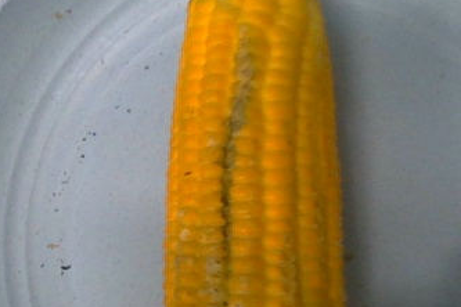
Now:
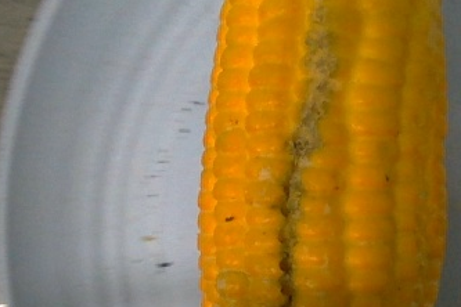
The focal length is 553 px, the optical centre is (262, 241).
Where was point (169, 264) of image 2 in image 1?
[70, 267]
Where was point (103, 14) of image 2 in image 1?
[12, 63]
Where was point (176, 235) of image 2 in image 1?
[75, 243]
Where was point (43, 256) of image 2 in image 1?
out of view
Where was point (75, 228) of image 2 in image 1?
out of view
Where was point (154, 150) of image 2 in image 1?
[57, 172]
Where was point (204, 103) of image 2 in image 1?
[97, 134]
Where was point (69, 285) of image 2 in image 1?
out of view
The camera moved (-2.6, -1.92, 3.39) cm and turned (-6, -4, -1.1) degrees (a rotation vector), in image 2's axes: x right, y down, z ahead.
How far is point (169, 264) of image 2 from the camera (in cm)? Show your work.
Match in image 1: (70, 267)
Lens distortion: small
With the camera's turn undone = (70, 267) rotated by (6, 4, 1.1) degrees = (112, 206)
Parallax in y = 206 − 264 = -58 px
Pixels from centre = 206 − 241 = -35 px
Depth = (focal length × move down − pixels from centre × move ahead) / parallax = (553 × (-1.92) − (-35) × 3.39) / (-58) = (-1061.76 − (-118.65)) / (-58) = -943.11 / (-58) = 16.3 cm
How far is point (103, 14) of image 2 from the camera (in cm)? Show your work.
Match in image 1: (12, 63)
Lens distortion: small
With the camera's turn undone = (12, 63) rotated by (6, 4, 1.1) degrees = (52, -2)
Parallax in x = 52 − 103 = -51 px
Pixels from centre = 52 − 262 = -210 px
Depth = (focal length × move right − pixels from centre × move ahead) / parallax = (553 × (-2.6) − (-210) × 3.39) / (-51) = (-1437.8 − (-711.9)) / (-51) = -725.9 / (-51) = 14.2 cm
